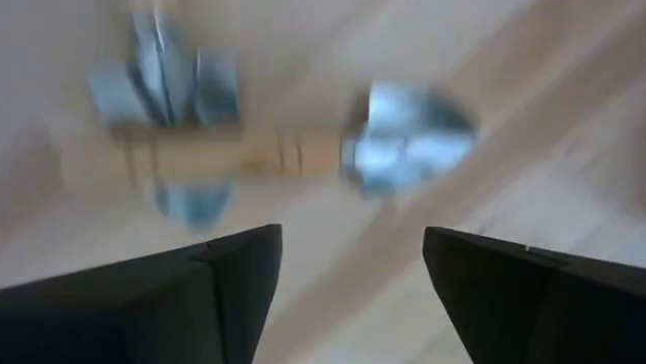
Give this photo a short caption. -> Blurry wood-and-metal tool below an open gripper
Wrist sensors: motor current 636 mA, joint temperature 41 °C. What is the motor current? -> The motor current is 636 mA.
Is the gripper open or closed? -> The gripper is open, with a gap between its two dark fingers.
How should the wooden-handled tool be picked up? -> Grip it across the wooden handle and keep the fingers clear of the metal parts.
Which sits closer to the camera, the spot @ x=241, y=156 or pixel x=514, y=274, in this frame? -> Pixel x=514, y=274
